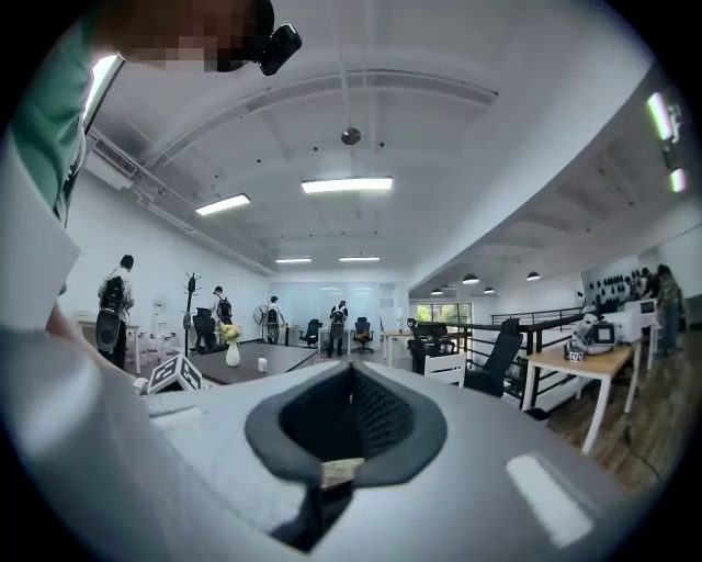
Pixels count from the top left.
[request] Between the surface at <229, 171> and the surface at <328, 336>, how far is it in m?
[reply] 4.99 m
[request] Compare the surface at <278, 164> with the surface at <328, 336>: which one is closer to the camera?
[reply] the surface at <278, 164>
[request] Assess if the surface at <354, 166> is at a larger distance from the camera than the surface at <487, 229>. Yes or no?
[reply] yes
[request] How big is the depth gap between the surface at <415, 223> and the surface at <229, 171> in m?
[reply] 1.94 m
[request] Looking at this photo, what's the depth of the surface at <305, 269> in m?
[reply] 6.08 m
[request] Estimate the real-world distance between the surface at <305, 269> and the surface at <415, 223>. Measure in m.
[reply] 4.11 m
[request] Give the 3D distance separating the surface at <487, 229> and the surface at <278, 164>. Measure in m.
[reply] 3.48 m
